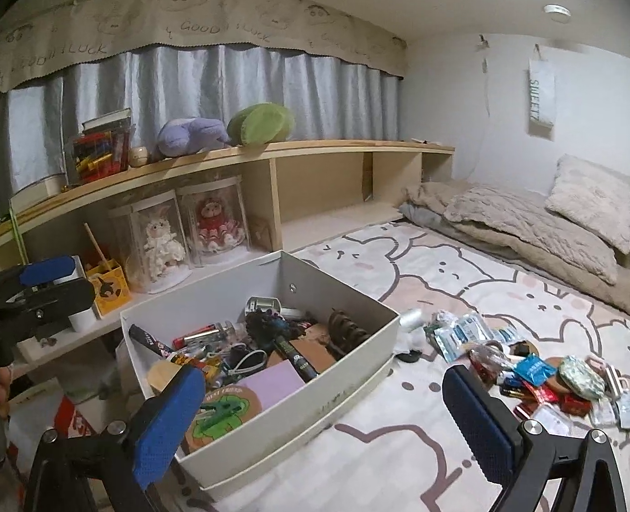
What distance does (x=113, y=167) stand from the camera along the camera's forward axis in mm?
417

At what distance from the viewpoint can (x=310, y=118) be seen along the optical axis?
102.6 cm

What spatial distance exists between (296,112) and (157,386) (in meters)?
1.019

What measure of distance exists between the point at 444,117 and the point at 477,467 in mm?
1454

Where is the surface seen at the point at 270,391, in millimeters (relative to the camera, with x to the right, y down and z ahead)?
(-53, 155, 295)

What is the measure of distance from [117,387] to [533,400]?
37.97 inches

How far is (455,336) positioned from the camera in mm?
444

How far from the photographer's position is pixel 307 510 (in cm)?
20.5

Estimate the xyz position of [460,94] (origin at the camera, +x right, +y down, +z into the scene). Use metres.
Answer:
(0.701, -0.824, 1.091)

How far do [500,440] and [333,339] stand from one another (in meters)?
0.336

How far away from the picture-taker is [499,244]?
773mm

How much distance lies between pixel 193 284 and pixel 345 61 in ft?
3.747

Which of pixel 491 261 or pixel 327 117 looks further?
pixel 327 117

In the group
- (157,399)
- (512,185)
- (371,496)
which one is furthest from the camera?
(512,185)

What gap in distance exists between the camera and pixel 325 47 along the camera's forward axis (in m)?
0.933

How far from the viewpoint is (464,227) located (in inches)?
33.89

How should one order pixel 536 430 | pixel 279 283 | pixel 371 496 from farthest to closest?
pixel 279 283 > pixel 371 496 > pixel 536 430

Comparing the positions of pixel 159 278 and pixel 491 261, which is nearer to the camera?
pixel 159 278

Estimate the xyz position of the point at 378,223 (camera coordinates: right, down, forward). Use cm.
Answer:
(22.5, -11.9, 97.6)

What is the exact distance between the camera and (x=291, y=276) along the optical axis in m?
0.516

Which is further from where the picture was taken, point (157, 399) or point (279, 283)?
point (279, 283)

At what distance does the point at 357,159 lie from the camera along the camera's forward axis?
3.878ft

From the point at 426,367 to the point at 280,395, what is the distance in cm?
25.9
